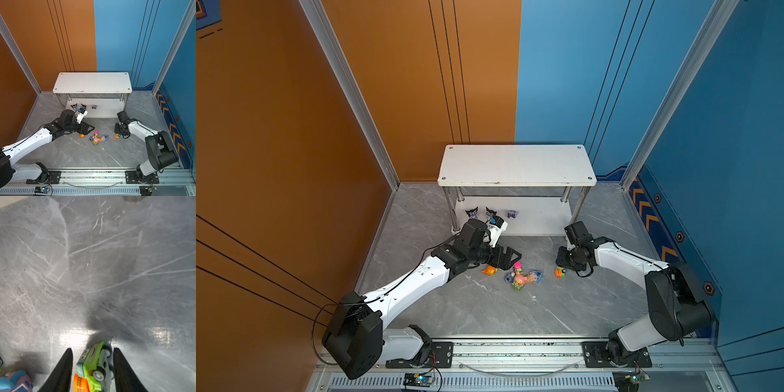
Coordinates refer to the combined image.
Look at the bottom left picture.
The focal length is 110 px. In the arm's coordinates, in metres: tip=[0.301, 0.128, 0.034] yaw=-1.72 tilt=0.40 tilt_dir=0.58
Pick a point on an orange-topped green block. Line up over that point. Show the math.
Orange-topped green block: at (92, 367)
Spot straight below the gripper: (92, 351)
Gap right in the image ≈ 0.002 m
Gap up in the image ≈ -0.006 m
Image right, in the arm's axes = (cos(yaw), sin(yaw)) = (cos(-1.72), sin(-1.72)) = (-0.149, -0.989)
Image up, in the arm's axes = (-sin(yaw), cos(yaw)) = (0.989, -0.149)
Move = gap right * image right + gap up * image up = 0.002 * (-0.149, -0.989) + (-0.006) * (0.989, -0.149) = (-0.006, -0.001) m
Goal = tip + move = (0.301, 0.128) + (-0.006, -0.001) = (0.295, 0.127) m
Length of the move = sqrt((-0.006)^2 + (-0.001)^2) = 0.006 m
Lined up already (within 0.02 m)? 0.006 < 0.02, so yes
